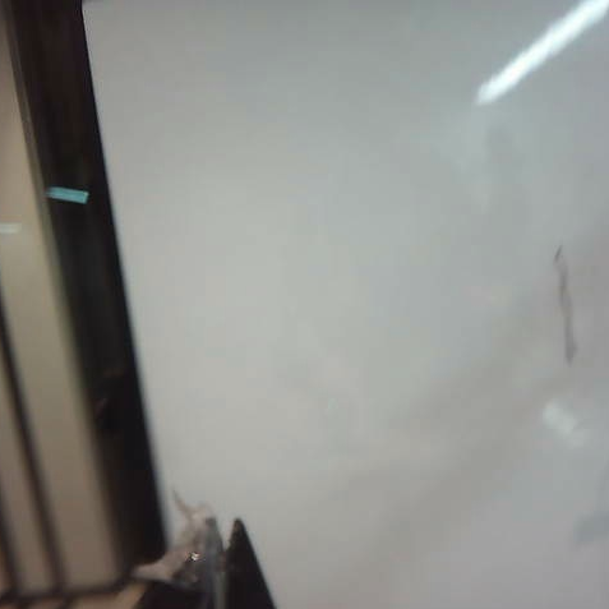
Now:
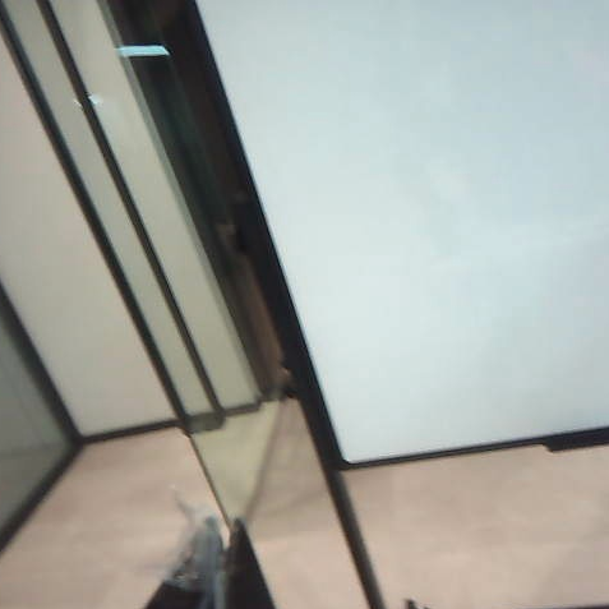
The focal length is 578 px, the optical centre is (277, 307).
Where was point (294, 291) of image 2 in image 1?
[162, 486]
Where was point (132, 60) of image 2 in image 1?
[49, 202]
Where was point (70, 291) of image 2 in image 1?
out of view
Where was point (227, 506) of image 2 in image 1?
out of view
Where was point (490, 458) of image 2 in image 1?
out of view
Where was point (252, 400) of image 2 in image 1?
[107, 583]
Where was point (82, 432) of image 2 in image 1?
out of view
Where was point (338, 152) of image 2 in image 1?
[233, 339]
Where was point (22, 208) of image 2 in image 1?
out of view
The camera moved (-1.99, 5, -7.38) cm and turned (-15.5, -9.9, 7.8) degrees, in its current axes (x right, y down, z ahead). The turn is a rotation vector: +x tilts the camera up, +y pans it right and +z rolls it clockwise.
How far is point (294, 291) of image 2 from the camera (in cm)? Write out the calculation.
Same point in image 1: (162, 486)
Lens distortion: small
With the camera's turn undone = (162, 486) rotated by (15.5, 9.9, -7.8) degrees = (280, 329)
Disparity in y = 329 - 291 = 38 px
Pixels from centre = 329 - 307 = 22 px
Depth = (focal length * move down - pixels from centre * move ahead) / disparity = (578 * 5 - 22 * (-7.38)) / 38 = (2890 - (-162.36)) / 38 = 3052.36 / 38 = 80.3 cm
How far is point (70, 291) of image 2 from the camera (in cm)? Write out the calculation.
Same point in image 1: out of view, so can't triangulate
Estimated depth ~ 254.0 cm
